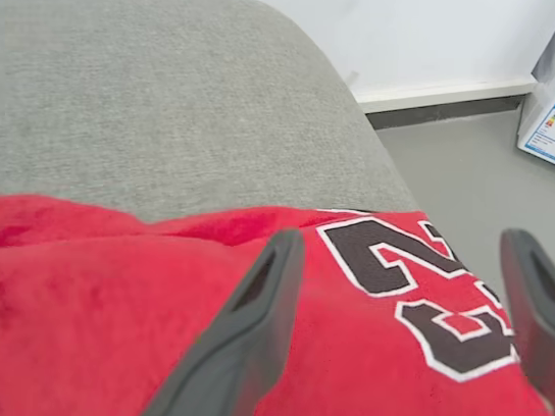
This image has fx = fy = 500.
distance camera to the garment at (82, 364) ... 6.0 inches
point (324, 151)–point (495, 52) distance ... 23.6 inches
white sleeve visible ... false
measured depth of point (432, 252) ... 8.7 inches
